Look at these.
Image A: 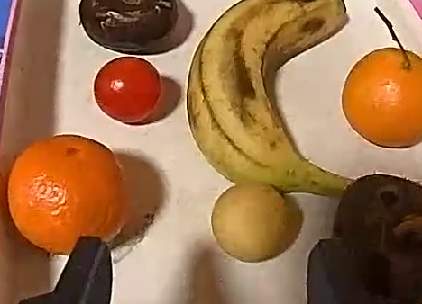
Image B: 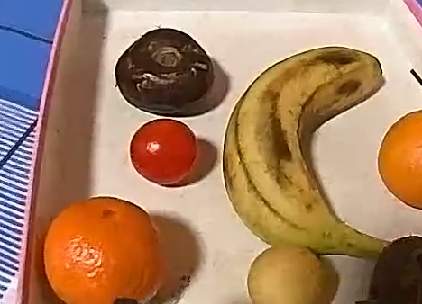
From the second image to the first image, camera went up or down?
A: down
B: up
A
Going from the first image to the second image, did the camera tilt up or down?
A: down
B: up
B
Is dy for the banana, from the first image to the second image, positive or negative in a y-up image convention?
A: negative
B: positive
A
